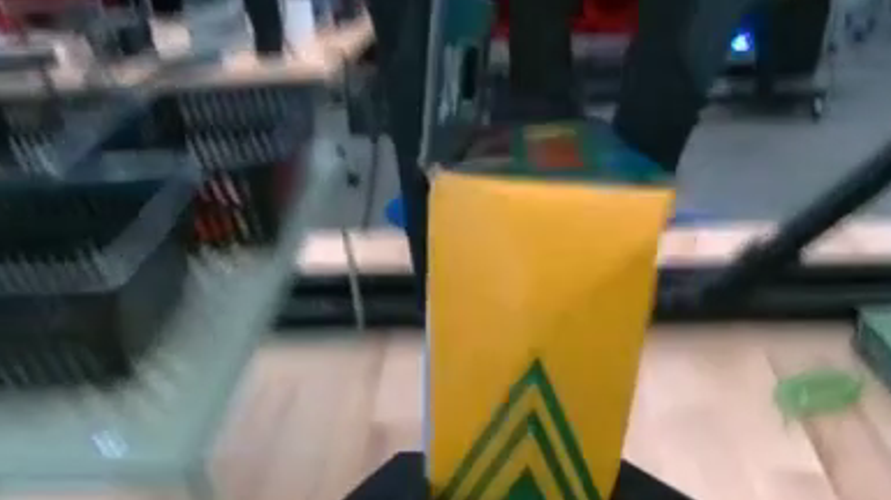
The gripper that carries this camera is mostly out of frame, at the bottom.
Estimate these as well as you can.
end effector advance needed to reach the black basket seen at x=1, y=283 (cm) ... 15
TCP lateral offset to the black basket seen at x=1, y=283 (cm; use signs: + is left) ... +16
